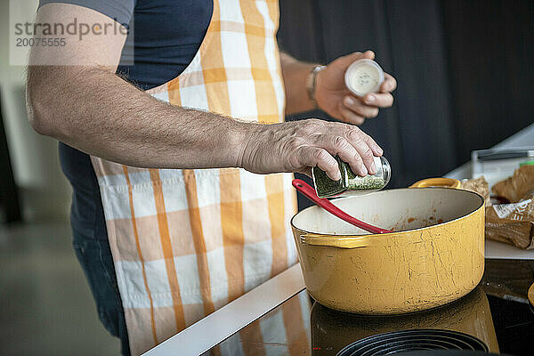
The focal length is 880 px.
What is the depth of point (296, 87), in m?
1.677
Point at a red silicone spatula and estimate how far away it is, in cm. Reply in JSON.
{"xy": [333, 207], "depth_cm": 124.1}
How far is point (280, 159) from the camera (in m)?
1.108
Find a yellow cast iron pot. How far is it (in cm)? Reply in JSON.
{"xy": [394, 256], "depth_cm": 106.2}
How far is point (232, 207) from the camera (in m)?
1.423
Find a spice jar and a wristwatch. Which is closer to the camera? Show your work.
Spice jar: pixel (351, 180), depth ≈ 110.4 cm
Wristwatch: pixel (312, 84), depth ≈ 165.4 cm
Depths: 110.4 < 165.4
Closer: spice jar
